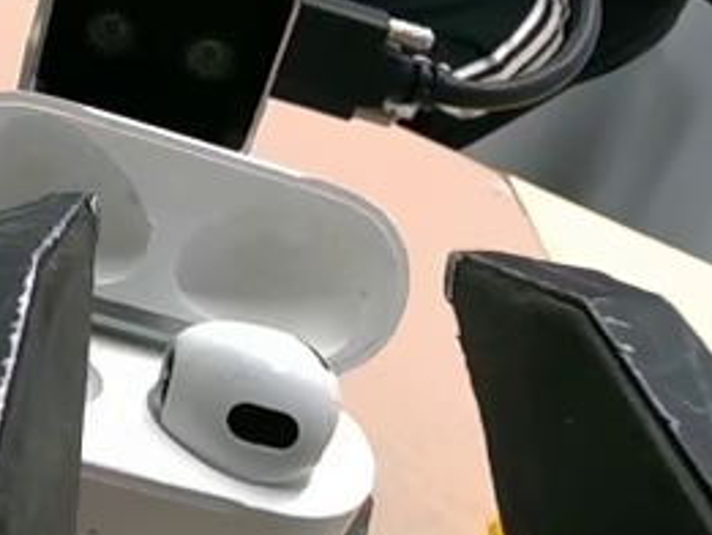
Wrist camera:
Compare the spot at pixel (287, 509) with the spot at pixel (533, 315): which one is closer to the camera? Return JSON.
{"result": "spot at pixel (533, 315)"}
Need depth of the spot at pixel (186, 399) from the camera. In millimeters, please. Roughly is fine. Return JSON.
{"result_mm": 109}
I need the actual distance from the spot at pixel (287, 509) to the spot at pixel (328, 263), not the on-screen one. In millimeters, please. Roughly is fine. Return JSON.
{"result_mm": 30}
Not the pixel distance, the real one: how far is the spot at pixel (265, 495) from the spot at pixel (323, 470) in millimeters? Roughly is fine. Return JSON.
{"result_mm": 9}
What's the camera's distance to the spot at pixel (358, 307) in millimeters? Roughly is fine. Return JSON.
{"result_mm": 127}
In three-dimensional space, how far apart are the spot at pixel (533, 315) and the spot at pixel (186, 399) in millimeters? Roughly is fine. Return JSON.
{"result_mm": 40}
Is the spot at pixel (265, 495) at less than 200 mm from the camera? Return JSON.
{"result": true}
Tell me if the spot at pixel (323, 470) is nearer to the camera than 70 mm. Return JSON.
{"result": false}
